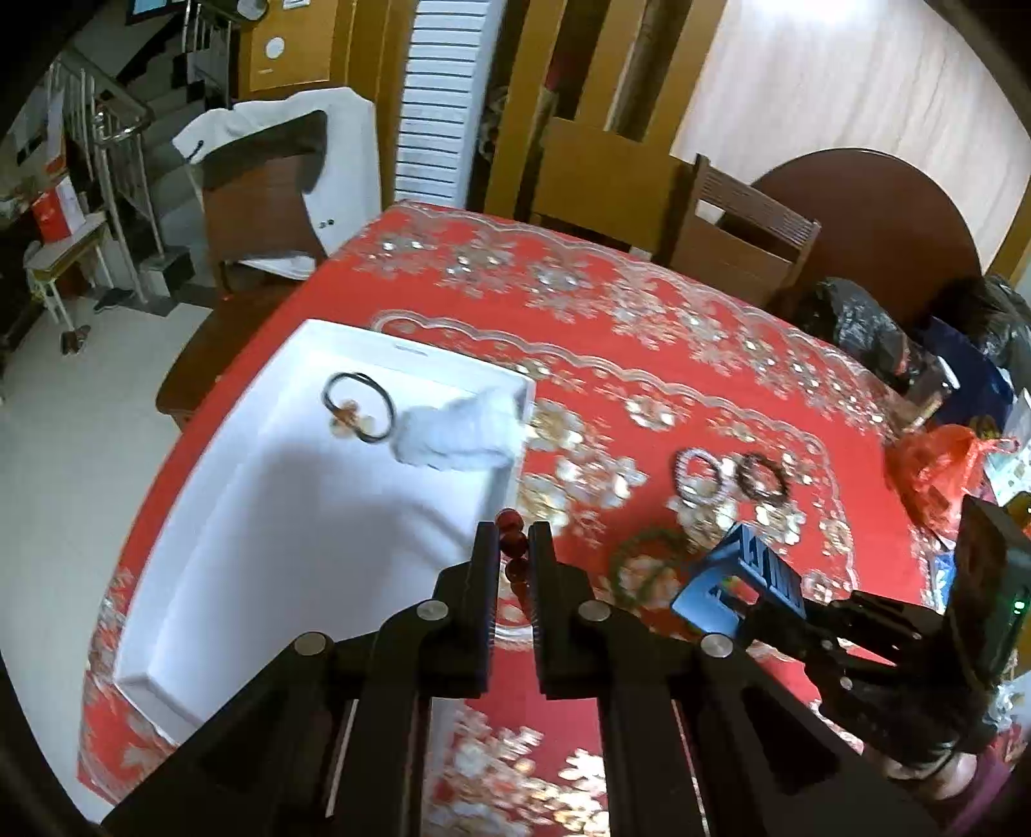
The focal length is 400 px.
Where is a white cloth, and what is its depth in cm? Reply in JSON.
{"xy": [461, 435], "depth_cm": 25.6}
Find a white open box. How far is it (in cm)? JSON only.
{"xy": [271, 516], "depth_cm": 23.3}
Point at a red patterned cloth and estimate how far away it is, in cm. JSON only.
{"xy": [645, 361], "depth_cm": 41.3}
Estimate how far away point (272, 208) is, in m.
0.696
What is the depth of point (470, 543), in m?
0.257
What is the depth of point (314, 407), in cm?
29.1
